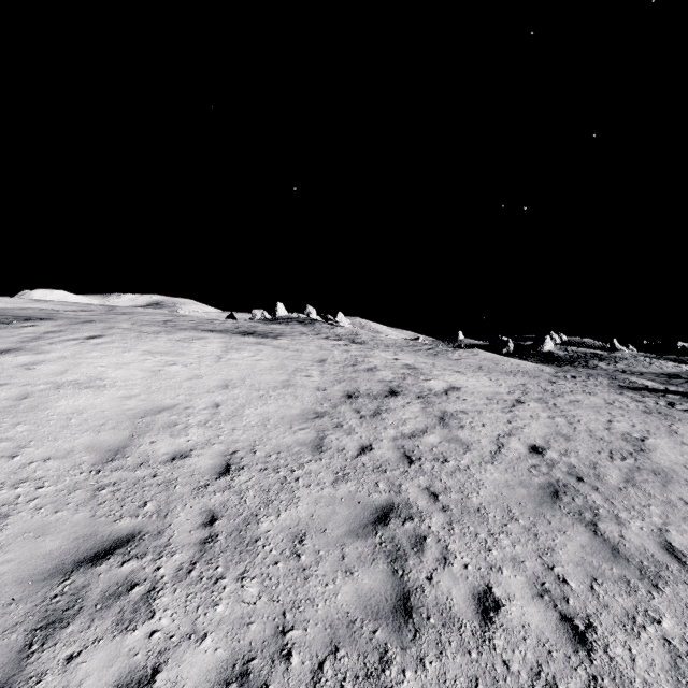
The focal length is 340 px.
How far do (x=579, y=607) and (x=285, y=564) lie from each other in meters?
4.04

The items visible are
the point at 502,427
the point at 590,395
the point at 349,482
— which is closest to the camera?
the point at 349,482

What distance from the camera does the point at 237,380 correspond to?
11.3 meters

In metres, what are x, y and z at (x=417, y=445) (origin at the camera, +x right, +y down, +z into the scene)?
(1.92, 2.65, 8.97)

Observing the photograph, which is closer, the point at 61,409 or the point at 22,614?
the point at 22,614

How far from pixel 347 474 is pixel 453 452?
10.6 feet

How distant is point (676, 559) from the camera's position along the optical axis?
5812 millimetres

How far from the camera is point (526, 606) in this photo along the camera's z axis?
4570mm

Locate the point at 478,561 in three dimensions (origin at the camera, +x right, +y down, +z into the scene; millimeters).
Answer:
(2057, 3320, 5246)

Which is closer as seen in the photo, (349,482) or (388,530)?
(388,530)

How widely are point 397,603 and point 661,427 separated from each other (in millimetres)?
14513

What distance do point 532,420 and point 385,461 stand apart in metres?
7.24

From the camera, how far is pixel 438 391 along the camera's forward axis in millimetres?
15086

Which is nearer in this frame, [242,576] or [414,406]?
[242,576]

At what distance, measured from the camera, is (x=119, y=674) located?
10.8 ft

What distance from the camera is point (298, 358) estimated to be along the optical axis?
50.8 ft

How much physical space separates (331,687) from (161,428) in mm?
6072

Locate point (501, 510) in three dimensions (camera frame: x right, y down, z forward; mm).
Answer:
(3040, 3206, 6641)

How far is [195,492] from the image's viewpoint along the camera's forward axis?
19.5 feet

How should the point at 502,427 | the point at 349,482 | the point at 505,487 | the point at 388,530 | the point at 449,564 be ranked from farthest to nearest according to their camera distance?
1. the point at 502,427
2. the point at 505,487
3. the point at 349,482
4. the point at 388,530
5. the point at 449,564

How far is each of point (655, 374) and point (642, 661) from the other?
143 feet

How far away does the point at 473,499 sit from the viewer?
6871 mm

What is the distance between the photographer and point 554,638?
4188 millimetres
